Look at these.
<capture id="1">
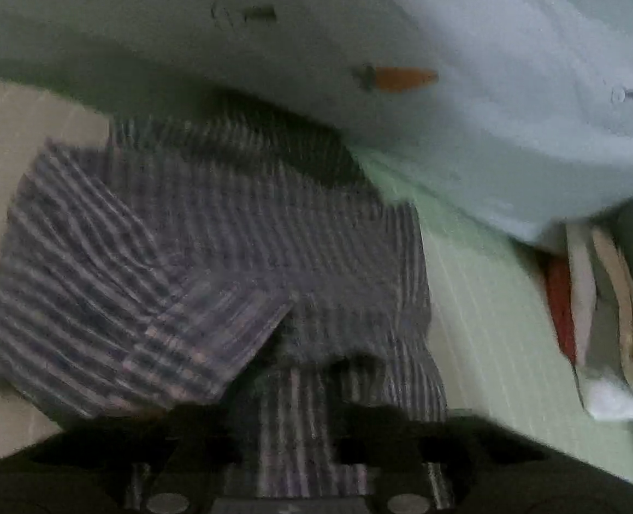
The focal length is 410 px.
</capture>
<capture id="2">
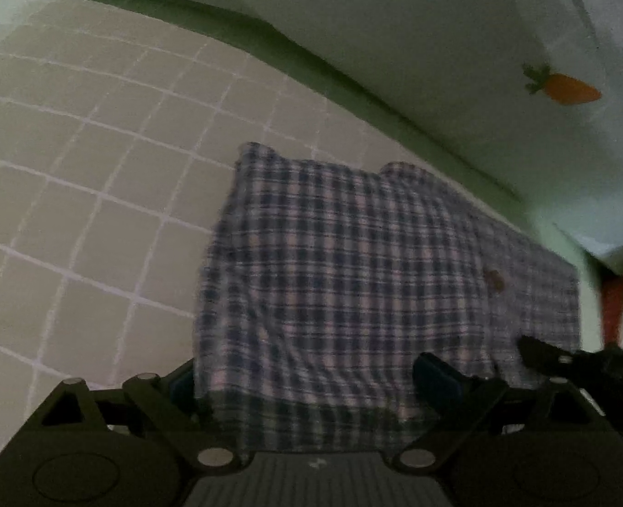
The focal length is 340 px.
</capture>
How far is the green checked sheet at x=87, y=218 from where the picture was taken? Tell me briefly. The green checked sheet at x=87, y=218 sits about 13.2 cm away.
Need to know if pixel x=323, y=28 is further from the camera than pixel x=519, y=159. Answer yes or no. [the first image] No.
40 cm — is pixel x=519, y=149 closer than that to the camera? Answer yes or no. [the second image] Yes.
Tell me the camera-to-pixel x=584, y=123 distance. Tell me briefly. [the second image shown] The depth is 22.2 cm.
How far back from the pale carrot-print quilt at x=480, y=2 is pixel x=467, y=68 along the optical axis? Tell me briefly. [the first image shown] It's 5.6 cm deeper.
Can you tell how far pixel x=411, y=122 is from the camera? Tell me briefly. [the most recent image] About 28.3 cm from the camera.
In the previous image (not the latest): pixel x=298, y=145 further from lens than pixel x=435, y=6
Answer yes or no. Yes.
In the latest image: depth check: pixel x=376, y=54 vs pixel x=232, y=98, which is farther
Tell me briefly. My answer is pixel x=376, y=54.
